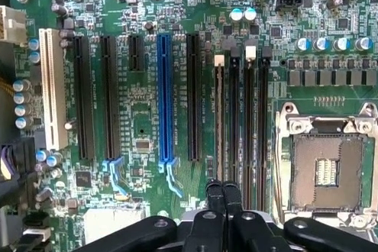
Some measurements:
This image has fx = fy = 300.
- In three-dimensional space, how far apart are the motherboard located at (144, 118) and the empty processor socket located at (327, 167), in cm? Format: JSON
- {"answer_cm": 14}
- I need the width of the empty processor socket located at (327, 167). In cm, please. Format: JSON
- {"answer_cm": 5}
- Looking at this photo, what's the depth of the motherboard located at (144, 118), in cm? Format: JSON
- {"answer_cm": 22}
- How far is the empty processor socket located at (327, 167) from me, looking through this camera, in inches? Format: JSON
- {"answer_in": 9}
